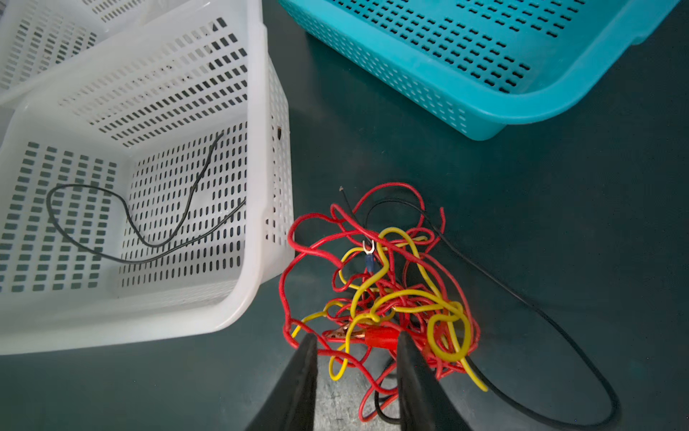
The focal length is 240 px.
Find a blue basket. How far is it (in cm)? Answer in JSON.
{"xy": [496, 63], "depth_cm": 23.5}
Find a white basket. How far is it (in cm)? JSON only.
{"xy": [120, 126], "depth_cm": 32.0}
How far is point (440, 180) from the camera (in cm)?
22.8
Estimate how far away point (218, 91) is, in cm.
29.4
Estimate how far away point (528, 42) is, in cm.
23.1
